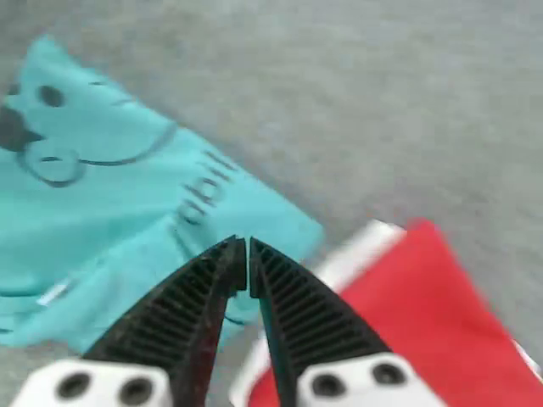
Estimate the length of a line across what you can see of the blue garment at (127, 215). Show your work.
Actual size ≈ 13.4 cm
Edge pixels: (48, 339), (185, 128)
Size in pixels = sqrt((185 - 48)^2 + (339 - 128)^2) = 252 px
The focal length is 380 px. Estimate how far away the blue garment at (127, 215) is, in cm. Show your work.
Depth = focal length * actual size / size in pixels = 380 * 13.4 / 252 = 20.2 cm
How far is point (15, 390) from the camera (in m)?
0.22
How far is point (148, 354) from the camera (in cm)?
8.2
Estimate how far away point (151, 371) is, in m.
0.07
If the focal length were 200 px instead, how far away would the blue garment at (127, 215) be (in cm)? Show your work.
Depth = focal length * actual size / size in pixels = 200 * 13.4 / 252 = 10.6 cm
